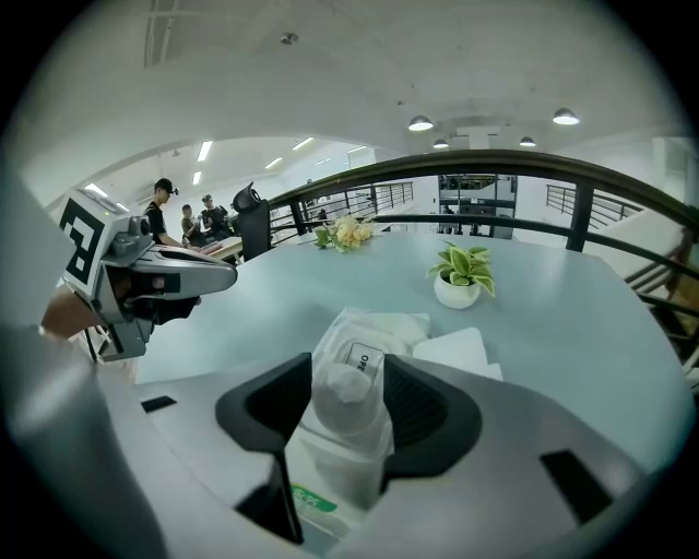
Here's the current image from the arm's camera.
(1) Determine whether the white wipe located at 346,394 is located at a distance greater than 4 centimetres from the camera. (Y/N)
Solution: Y
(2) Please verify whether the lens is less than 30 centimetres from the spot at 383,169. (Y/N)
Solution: N
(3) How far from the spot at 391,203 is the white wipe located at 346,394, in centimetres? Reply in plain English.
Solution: In the real scene, the white wipe located at 346,394 and the spot at 391,203 are separated by 586.9 centimetres, point to point.
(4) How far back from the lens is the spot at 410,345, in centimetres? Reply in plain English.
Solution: Seen from the camera, the spot at 410,345 lies at a depth of 12.7 centimetres.
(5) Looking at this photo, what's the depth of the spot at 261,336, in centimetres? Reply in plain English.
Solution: The camera sees the spot at 261,336 at a depth of 22.2 centimetres.
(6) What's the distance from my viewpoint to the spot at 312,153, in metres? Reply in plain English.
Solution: The spot at 312,153 sits 4.720 metres from the camera.
